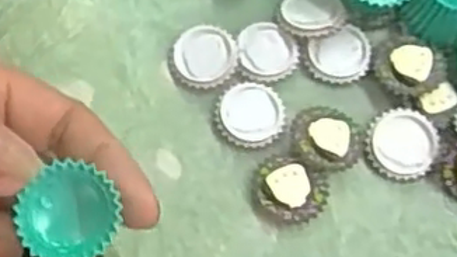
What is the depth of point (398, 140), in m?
0.309
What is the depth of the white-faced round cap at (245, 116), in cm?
31.7
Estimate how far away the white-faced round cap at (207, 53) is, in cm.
32.7
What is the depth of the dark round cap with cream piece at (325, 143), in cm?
31.3
